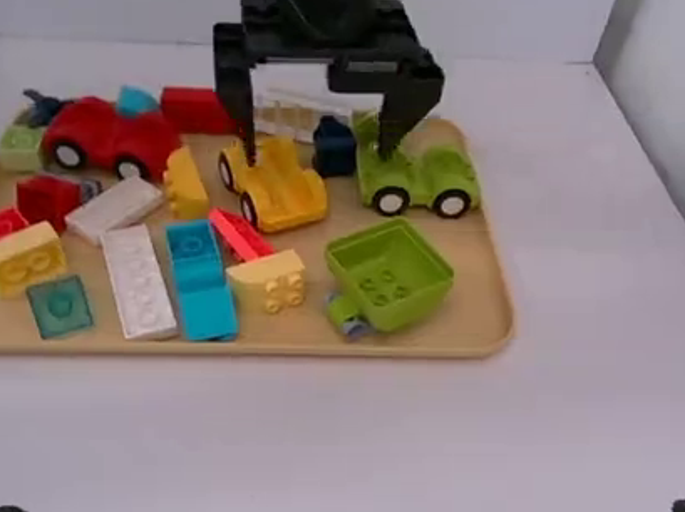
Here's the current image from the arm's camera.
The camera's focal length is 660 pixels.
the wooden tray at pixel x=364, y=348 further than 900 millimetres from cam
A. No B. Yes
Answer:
A. No
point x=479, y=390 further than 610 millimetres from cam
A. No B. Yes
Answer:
A. No
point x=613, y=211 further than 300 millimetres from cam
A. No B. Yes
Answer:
B. Yes
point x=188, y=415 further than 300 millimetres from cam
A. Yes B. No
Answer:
A. Yes
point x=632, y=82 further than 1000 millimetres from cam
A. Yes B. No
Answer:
B. No
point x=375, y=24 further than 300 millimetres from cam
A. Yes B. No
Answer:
A. Yes
